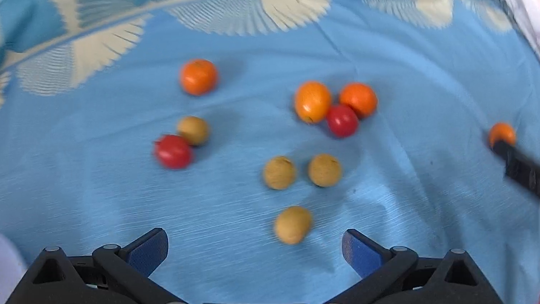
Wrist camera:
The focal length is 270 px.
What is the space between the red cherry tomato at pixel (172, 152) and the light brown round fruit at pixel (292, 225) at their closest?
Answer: 8.6 centimeters
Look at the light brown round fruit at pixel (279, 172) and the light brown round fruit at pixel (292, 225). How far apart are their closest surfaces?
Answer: 2.0 centimeters
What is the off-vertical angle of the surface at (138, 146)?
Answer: 90 degrees
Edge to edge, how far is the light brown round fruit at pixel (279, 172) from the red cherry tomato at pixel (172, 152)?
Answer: 6.1 centimeters
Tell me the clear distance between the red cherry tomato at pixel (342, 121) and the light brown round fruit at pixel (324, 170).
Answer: 3.2 centimeters
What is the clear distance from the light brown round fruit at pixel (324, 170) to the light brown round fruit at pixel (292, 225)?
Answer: 2.6 centimeters
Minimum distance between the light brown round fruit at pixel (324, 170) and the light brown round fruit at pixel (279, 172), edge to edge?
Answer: 1.1 centimeters
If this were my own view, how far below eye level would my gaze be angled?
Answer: 58 degrees
